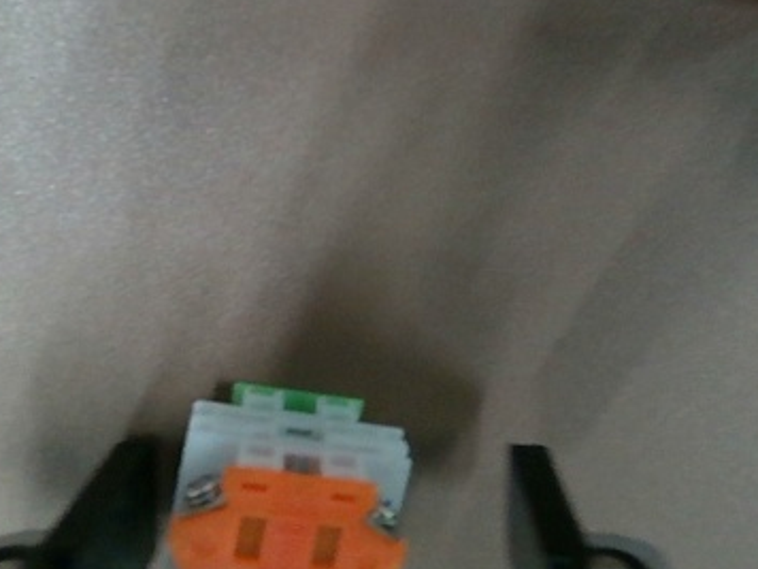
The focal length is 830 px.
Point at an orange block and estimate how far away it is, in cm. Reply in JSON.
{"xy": [284, 531], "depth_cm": 12.8}
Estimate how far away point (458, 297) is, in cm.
15.4
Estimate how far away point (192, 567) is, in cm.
12.8
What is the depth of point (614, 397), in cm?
16.1
